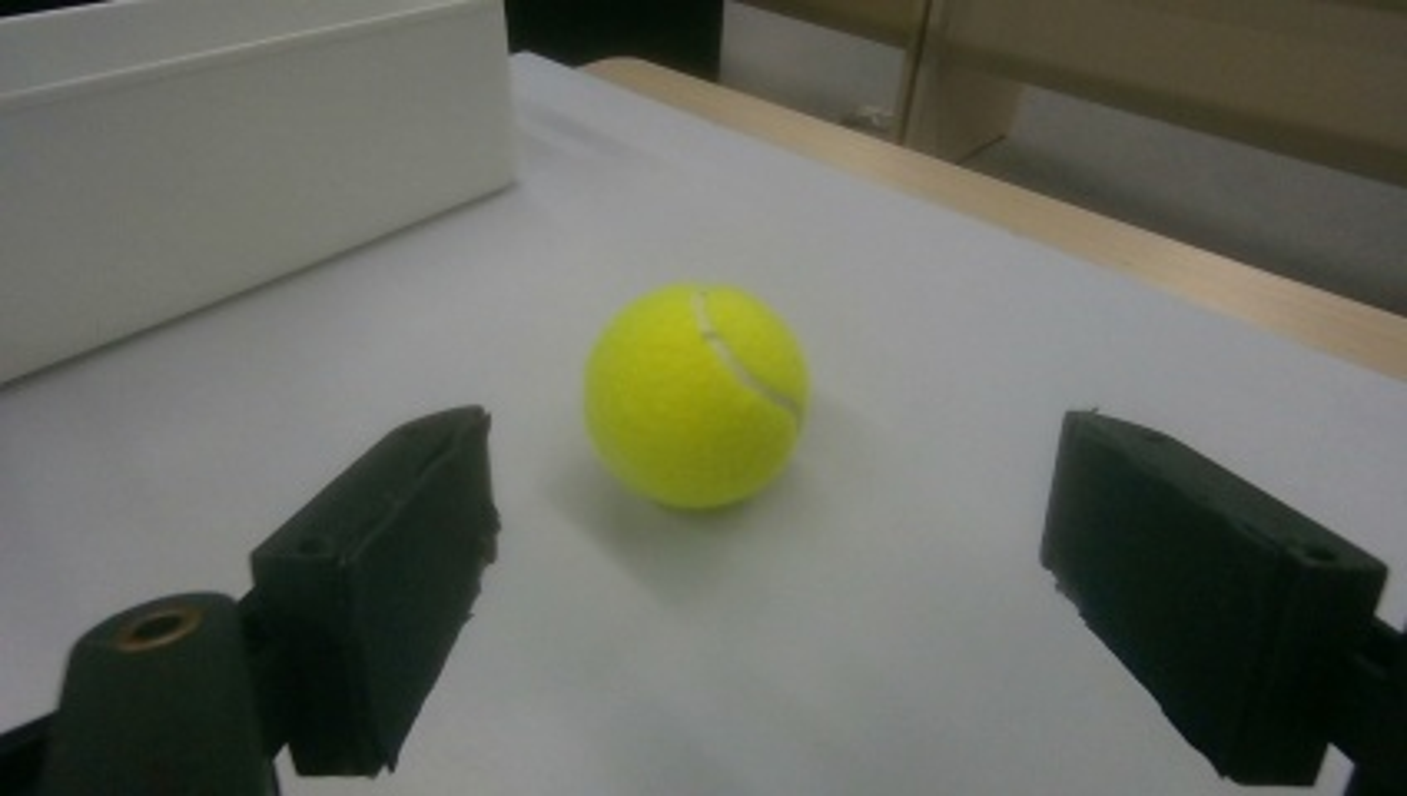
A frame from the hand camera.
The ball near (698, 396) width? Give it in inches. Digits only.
2.5
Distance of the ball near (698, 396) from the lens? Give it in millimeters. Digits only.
188
